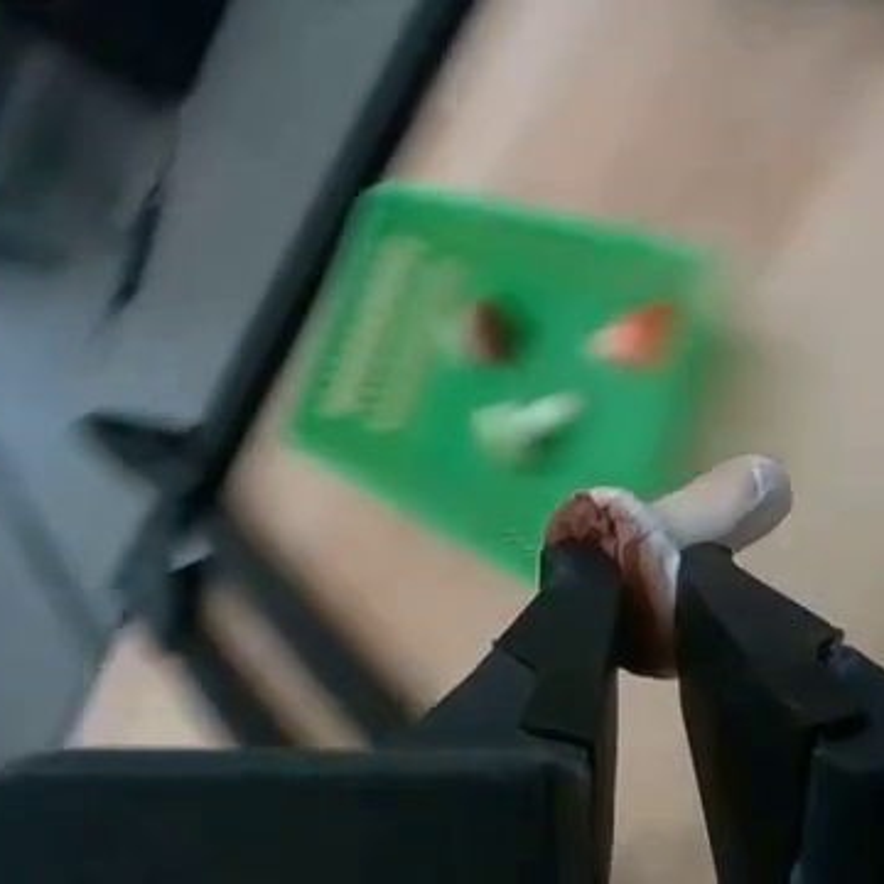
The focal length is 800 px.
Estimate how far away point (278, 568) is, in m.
0.378
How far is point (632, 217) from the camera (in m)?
0.318
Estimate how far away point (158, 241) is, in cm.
201.7
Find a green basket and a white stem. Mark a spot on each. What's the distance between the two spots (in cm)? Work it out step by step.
Green basket: pixel (482, 369), depth ≈ 34.2 cm
White stem: pixel (732, 499), depth ≈ 11.4 cm
Offset in the image plane ≈ 7.2 cm
Depth offset = 34.2 - 11.4 = 22.8 cm
Total distance = √(offset in the image plane² + depth offset²) = √(7.2² + 22.8²) = 23.9 cm
